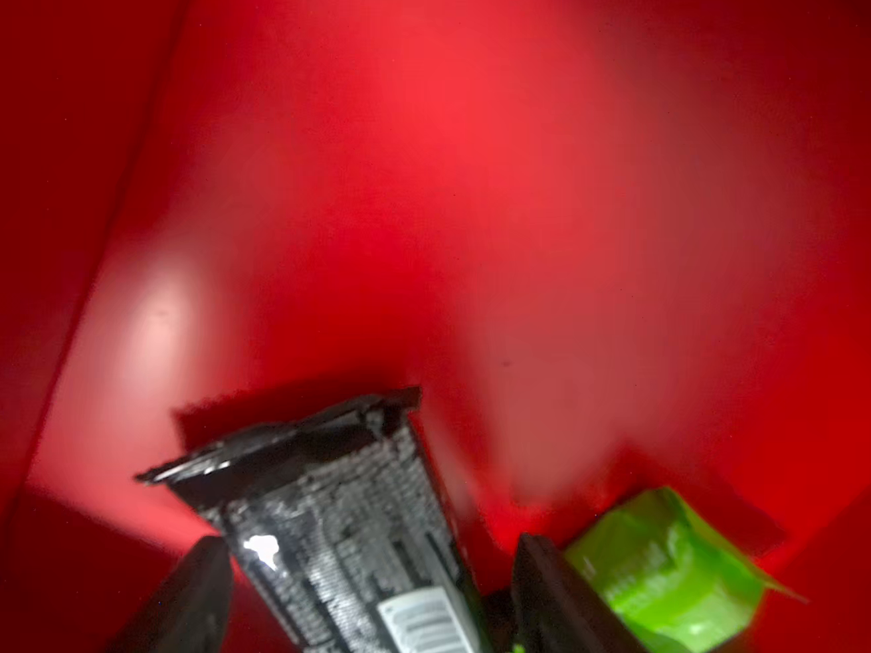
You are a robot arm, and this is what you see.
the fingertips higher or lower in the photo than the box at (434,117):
lower
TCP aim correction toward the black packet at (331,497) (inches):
0.3 left, 0.9 up
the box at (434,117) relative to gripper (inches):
0.4 right, 3.2 up, 0.6 forward
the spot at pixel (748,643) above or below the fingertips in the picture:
below
